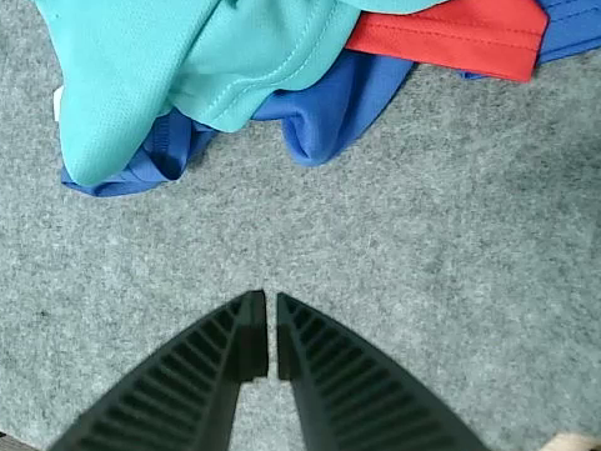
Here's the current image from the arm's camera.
Query: Estimate how far from the lens the spot at pixel [220, 10] is. Give it in mm. No need to be exact.
Result: 187 mm.
Query: Depth to the spot at pixel [402, 16], please. Give it in mm. No need to be exact.
Result: 210 mm.
Query: I want to know how far the spot at pixel [384, 236] is from the camera. Give it in mm. No need to be exact.
Result: 243 mm.
Query: Range to the spot at pixel [14, 352] in mm? No need to be exact.
Result: 332 mm.
Query: Give the depth of the spot at pixel [567, 367] relative to the camera. Give it in mm. No need to be exact.
Result: 214 mm.
Query: camera to the spot at pixel [315, 100] distance pls
Give it in mm. No need to be exact.
Result: 214 mm.
